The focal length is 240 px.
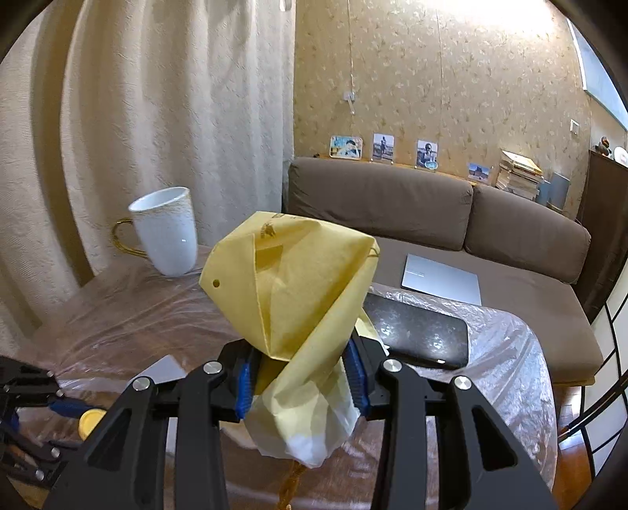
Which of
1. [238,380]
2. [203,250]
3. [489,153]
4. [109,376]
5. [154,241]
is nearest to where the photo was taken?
[238,380]

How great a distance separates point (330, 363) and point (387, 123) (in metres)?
1.38

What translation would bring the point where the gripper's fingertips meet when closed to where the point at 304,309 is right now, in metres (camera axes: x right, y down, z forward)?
(-0.001, -0.021, -0.050)

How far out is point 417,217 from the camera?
103.4cm

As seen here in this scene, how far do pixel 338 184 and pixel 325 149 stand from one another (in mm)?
334

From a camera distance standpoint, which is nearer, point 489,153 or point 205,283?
point 205,283

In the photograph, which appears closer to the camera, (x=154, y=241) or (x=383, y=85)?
(x=154, y=241)

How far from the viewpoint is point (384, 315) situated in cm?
24.4

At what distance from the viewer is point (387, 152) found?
1160 millimetres

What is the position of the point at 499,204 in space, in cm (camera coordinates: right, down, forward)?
(92.4, -27.9, 82.7)

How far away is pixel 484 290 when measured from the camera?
2.562 feet

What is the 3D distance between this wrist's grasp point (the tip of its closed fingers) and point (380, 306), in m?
0.15

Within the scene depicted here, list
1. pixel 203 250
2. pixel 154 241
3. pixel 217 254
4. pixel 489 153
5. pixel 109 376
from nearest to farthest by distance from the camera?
pixel 217 254, pixel 109 376, pixel 154 241, pixel 203 250, pixel 489 153

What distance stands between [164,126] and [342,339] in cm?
70.8

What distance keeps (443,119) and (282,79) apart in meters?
0.87

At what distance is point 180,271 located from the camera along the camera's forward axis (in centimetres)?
31.9

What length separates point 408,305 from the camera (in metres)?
0.26

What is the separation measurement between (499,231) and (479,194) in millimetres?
208

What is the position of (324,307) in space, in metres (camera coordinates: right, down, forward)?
(0.007, 0.015, 0.080)

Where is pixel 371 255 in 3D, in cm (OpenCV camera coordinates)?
(2.4, -0.3, 8.1)

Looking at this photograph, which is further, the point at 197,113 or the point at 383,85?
the point at 383,85

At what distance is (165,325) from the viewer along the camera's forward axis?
0.24 m

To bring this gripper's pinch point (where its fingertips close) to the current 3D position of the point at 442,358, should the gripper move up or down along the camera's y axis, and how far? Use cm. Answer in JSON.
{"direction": "down", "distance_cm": 5.6}

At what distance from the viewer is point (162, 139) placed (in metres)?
0.52

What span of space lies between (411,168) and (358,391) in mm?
1197

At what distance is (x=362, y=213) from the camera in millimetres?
1129

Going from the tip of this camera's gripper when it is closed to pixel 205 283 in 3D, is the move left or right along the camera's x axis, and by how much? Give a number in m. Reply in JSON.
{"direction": "left", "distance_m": 0.040}
